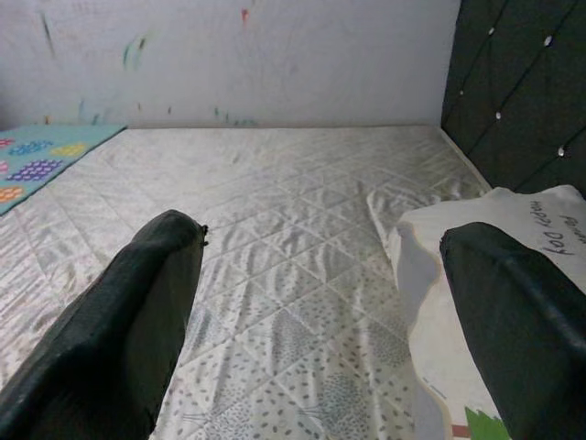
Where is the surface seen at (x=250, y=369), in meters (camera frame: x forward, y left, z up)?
(0.551, 0.064, -0.227)

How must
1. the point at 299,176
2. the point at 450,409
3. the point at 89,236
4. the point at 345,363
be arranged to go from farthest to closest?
the point at 299,176
the point at 89,236
the point at 345,363
the point at 450,409

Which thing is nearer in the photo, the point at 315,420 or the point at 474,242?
the point at 474,242

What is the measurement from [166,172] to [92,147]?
397 millimetres

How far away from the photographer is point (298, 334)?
605 mm

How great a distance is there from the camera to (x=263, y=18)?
1.30 m

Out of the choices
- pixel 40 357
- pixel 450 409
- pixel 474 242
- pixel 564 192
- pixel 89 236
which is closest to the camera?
pixel 40 357

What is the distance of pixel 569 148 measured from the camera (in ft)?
2.29

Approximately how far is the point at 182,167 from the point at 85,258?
0.46 metres

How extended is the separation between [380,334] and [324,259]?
20.4cm

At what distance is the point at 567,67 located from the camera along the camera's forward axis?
2.323 feet

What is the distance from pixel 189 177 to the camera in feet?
3.64

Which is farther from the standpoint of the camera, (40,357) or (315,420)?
(315,420)

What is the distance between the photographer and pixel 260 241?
822 mm

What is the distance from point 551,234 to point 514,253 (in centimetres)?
55.7

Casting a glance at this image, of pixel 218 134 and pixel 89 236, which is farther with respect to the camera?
pixel 218 134

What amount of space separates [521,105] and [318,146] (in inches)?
24.01

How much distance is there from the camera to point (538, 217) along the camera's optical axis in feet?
1.89

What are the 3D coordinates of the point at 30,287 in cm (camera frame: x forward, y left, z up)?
(72.3, 50.9, -13.8)

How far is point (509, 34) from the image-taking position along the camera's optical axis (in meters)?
0.91

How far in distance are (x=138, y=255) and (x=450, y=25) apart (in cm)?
145.1

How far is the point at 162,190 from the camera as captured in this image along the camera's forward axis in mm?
1046

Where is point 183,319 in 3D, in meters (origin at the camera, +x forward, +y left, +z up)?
(0.088, 0.026, -0.024)
